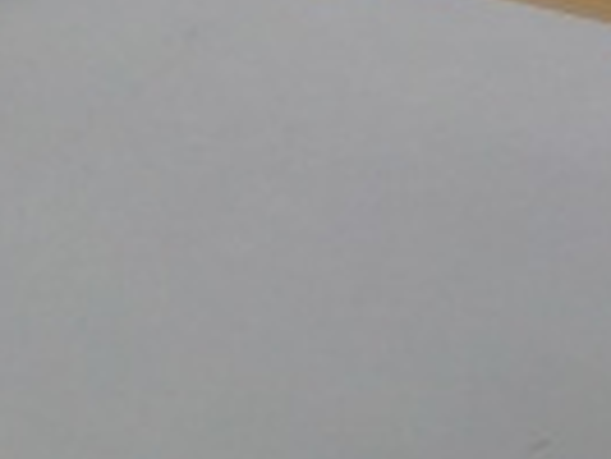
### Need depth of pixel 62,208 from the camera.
About 14.2 in.

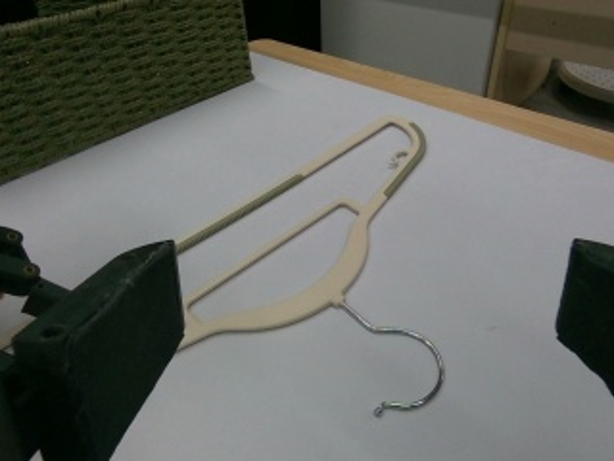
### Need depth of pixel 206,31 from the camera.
About 18.5 in.

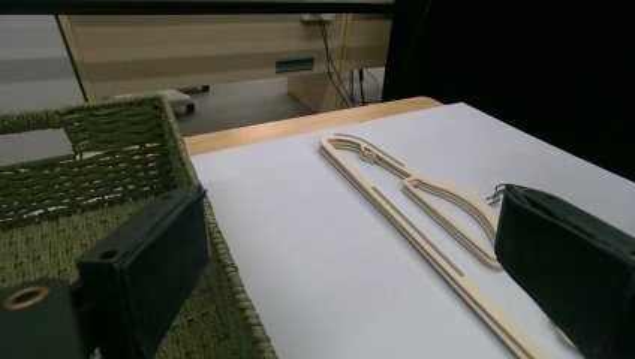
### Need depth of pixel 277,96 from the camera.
About 86.6 in.

